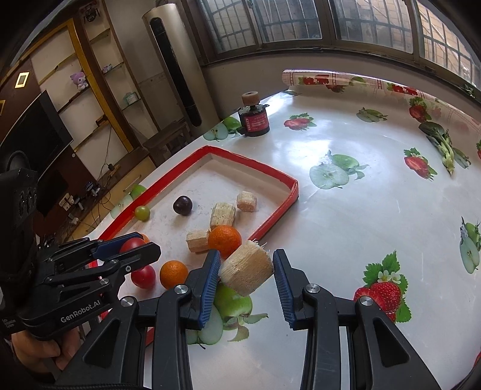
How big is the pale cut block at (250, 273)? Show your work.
Physical span: about 2.6 cm
Edge pixels: (231, 254), (261, 284)
Apparent span = sqrt((261 - 231)^2 + (284 - 254)^2) = 42 px
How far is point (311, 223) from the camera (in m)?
0.21
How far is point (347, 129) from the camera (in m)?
0.32
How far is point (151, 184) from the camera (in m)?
0.33
